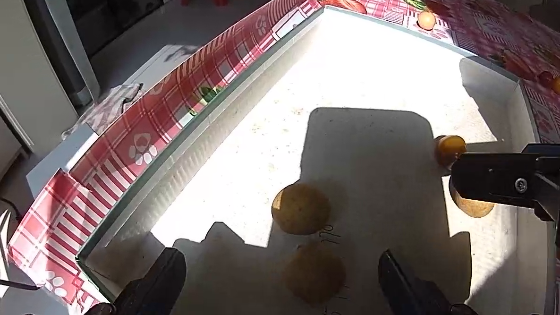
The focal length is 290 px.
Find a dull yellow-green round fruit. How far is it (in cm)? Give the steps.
Location: (301, 209)
Edges: (280, 190), (320, 229)
Size in the image = √((320 - 280)² + (229 - 190)²) = 56 px
Physical size ≈ 2.5 cm
Depth = focal length · physical size / size in the image = 290 · 2.5 / 56 = 12.9 cm
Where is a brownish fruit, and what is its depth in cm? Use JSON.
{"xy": [450, 147], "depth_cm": 15.6}
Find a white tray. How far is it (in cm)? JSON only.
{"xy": [345, 109], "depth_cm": 20.0}
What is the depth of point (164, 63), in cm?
127.2
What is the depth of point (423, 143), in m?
0.180
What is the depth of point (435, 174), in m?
0.165
